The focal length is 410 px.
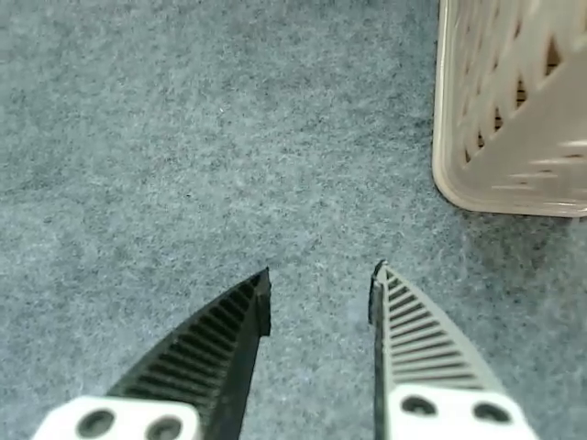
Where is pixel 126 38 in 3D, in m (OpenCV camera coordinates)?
(-0.083, -0.091, 0.208)

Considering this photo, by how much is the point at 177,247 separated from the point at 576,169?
0.153m

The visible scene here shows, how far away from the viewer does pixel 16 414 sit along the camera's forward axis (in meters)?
0.184

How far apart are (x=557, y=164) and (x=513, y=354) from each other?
8.4 centimetres

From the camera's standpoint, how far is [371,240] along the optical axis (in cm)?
17.8

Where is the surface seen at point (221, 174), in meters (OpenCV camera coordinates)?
(-0.033, -0.020, 0.191)

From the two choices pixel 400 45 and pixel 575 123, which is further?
pixel 400 45

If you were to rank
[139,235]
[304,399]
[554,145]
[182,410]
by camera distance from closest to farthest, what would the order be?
[182,410] < [554,145] < [304,399] < [139,235]

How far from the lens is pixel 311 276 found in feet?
0.586

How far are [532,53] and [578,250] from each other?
0.373ft

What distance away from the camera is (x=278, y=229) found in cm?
18.4

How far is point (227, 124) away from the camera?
194mm

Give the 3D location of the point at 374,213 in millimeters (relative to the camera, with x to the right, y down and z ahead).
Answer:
(36, -3, 180)

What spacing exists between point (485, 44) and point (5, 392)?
23.7cm

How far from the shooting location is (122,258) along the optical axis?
0.190 metres

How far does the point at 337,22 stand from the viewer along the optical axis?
0.196m

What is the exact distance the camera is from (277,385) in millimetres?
172

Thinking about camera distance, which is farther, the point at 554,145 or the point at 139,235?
the point at 139,235

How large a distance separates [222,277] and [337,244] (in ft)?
0.174

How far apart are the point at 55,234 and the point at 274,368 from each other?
0.120 metres

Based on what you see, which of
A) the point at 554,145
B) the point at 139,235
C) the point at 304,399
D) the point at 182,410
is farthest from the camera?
the point at 139,235

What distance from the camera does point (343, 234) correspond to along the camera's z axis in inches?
7.09

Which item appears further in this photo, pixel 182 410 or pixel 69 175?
pixel 69 175
